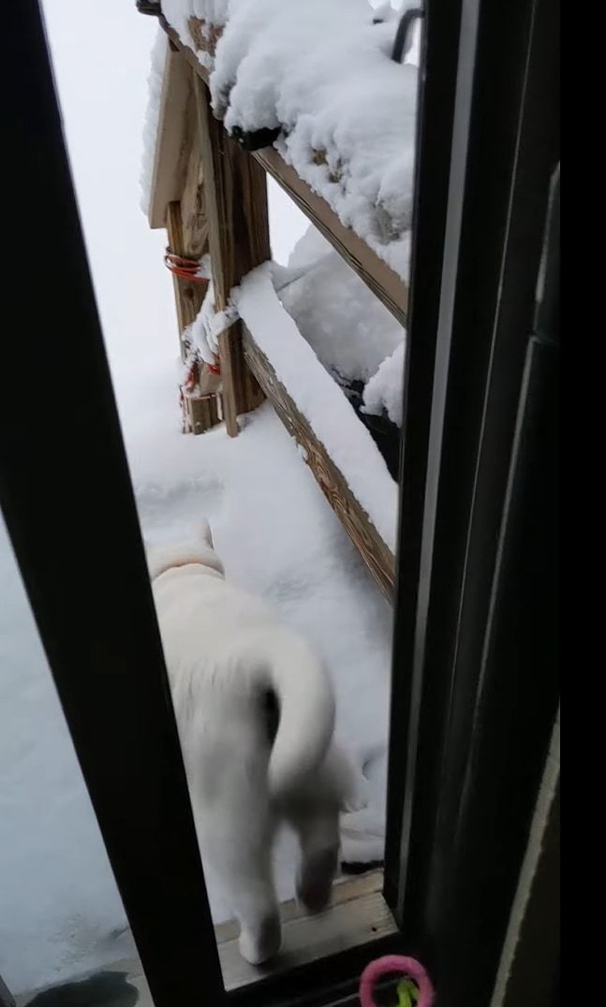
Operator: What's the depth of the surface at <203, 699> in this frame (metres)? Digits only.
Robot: 1.073
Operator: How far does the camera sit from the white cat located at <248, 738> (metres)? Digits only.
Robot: 1.065
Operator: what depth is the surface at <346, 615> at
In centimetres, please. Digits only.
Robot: 155.4
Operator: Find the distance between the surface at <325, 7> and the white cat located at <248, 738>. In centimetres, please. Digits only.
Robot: 86.9
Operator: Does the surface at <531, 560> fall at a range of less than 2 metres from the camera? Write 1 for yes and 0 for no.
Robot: 1
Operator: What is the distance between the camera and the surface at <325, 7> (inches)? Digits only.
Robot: 52.3
